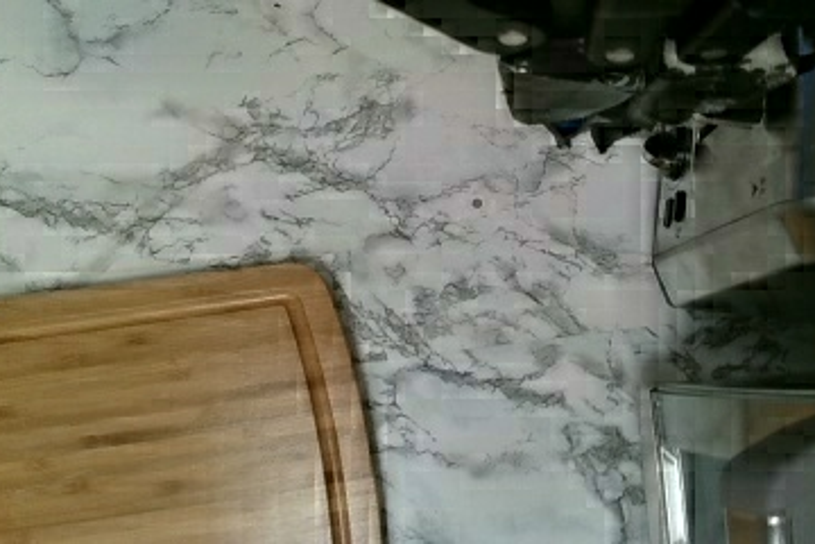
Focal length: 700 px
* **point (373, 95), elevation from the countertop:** 0.0 cm
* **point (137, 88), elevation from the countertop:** 0.0 cm
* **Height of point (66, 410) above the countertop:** 1.8 cm
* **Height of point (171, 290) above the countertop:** 1.8 cm
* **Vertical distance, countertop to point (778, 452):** 21.3 cm
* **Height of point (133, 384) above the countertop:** 1.8 cm
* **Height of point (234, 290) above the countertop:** 1.8 cm
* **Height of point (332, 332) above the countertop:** 1.9 cm
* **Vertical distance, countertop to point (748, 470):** 21.3 cm
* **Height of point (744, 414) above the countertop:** 13.3 cm
